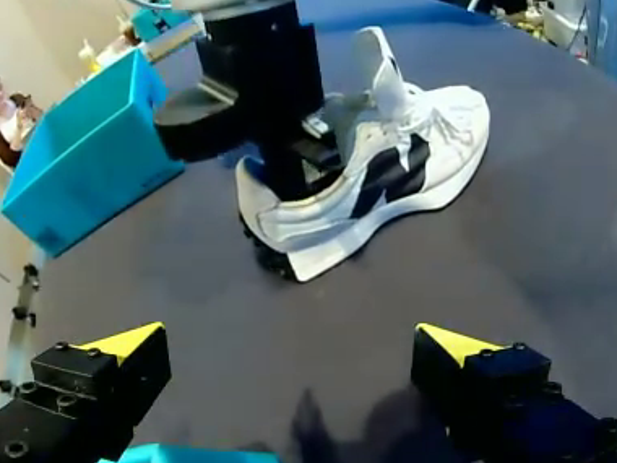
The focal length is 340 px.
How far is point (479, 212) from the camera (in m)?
0.302
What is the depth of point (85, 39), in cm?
203.7
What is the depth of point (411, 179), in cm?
29.8
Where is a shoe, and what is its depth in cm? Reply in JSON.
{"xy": [413, 143], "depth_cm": 29.2}
